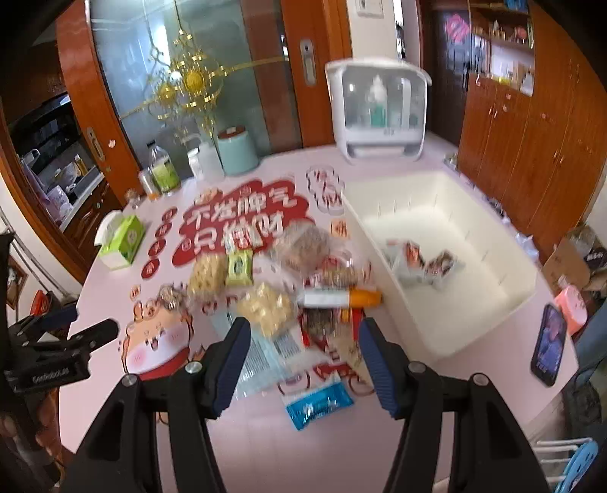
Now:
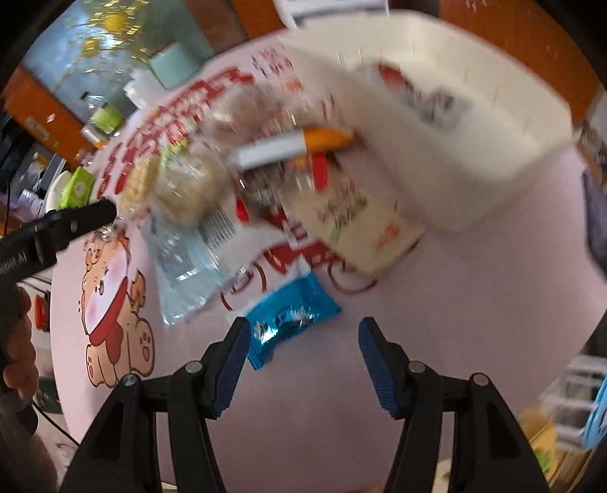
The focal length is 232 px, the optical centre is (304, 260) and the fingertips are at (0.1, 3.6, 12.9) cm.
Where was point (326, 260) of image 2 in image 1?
[348, 374]
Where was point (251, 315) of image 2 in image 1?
[300, 402]
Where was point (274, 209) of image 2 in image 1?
[321, 337]
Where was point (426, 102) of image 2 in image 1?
[431, 266]
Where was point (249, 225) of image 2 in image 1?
[309, 348]
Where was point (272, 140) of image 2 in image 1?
[328, 292]
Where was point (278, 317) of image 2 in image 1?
[316, 404]
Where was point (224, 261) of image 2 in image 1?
[289, 367]
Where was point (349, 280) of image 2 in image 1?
[360, 388]
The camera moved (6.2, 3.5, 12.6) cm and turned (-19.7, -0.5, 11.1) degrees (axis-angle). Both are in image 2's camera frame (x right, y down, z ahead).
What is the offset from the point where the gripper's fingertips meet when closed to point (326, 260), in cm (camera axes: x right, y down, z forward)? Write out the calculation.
Same point in image 1: (348, 374)
Lens distortion: too large to triangulate
Depth ≈ 17.8 cm
Right of the camera = (x − centre x) × depth ÷ focal length = (326 − 304) × 17.8 ÷ 232 = 1.7 cm
Down from the camera = (y − centre y) × depth ÷ focal length = (260 − 260) × 17.8 ÷ 232 = 0.0 cm
From the fingertips = (right, down, depth) − fingertips = (1.7, 0.0, 17.8) − (0.1, 3.6, 12.9) = (1.6, -3.6, 4.9) cm
Between the fingers? no
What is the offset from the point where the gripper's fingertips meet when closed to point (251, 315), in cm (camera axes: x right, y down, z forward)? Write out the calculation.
Same point in image 1: (300, 402)
Lens distortion: too large to triangulate
Depth ≈ 15.8 cm
Right of the camera = (x − centre x) × depth ÷ focal length = (251 − 304) × 15.8 ÷ 232 = -3.6 cm
Down from the camera = (y − centre y) × depth ÷ focal length = (315 − 260) × 15.8 ÷ 232 = 3.7 cm
From the fingertips = (right, down, depth) − fingertips = (-3.6, 3.7, 15.8) − (0.1, 3.6, 12.9) = (-3.7, 0.1, 2.9) cm
Between the fingers? no
